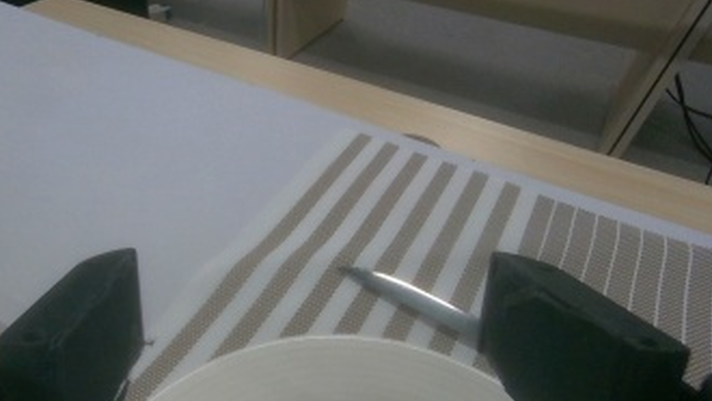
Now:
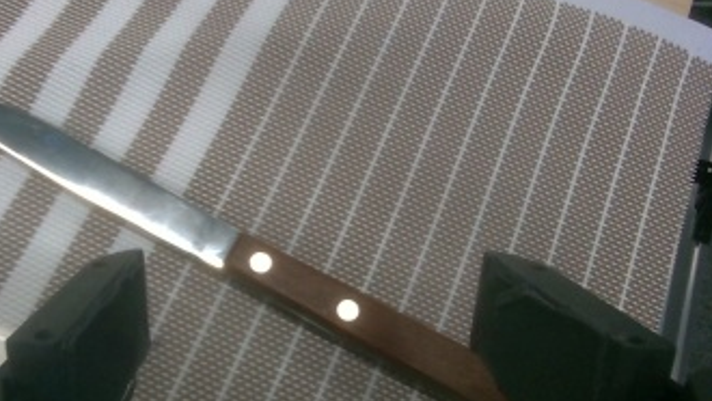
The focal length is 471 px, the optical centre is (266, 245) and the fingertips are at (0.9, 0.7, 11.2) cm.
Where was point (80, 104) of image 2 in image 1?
[420, 276]
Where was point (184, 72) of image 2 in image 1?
[474, 265]
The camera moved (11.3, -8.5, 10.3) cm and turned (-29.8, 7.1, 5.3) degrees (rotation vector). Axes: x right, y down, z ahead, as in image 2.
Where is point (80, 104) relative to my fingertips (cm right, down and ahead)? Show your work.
In image 1: (420, 276)
Lens distortion: small
With the camera's turn undone = (420, 276) rotated by (29.8, -7.1, -5.3) degrees = (361, 5)
Disparity in x = 361 - 80 = 281 px
Pixels from centre = 361 - 266 = 95 px
Depth = (focal length * move right - pixels from centre * move ahead) / disparity = (471 * 11.3 - 95 * 10.3) / 281 = (5322.3 - 978.5) / 281 = 4343.8 / 281 = 15.5 cm
Right of the camera = (x - centre x) * depth / focal length = (80 - 266) * 15.5 / 471 = -6.1 cm
Down from the camera = (y - centre y) * depth / focal length = (104 - 245) * 15.5 / 471 = -4.6 cm
From the fingertips = (right, down, depth) - fingertips = (-6.1, -4.6, 15.5) - (0.9, 0.7, 11.2) = (-7.0, -5.3, 4.3) cm
Would the fingertips close on that exact spot? no
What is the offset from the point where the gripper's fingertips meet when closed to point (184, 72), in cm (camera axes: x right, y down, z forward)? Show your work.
In image 1: (474, 265)
Lens distortion: small
With the camera's turn undone = (474, 265) rotated by (29.8, -7.1, -5.3) degrees = (418, -13)
Disparity in x = 418 - 184 = 234 px
Pixels from centre = 418 - 266 = 152 px
Depth = (focal length * move right - pixels from centre * move ahead) / disparity = (471 * 11.3 - 152 * 10.3) / 234 = (5322.3 - 1565.6) / 234 = 3756.7 / 234 = 16.1 cm
Right of the camera = (x - centre x) * depth / focal length = (184 - 266) * 16.1 / 471 = -2.8 cm
Down from the camera = (y - centre y) * depth / focal length = (72 - 245) * 16.1 / 471 = -5.9 cm
From the fingertips = (right, down, depth) - fingertips = (-2.8, -5.9, 16.1) - (0.9, 0.7, 11.2) = (-3.7, -6.6, 4.9) cm
Would the fingertips close on that exact spot? no
